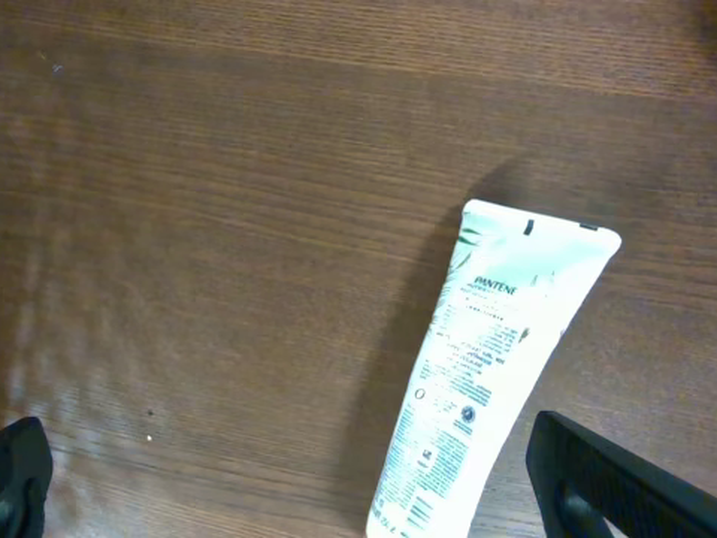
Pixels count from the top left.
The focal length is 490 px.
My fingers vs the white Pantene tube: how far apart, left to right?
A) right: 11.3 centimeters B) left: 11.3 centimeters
A
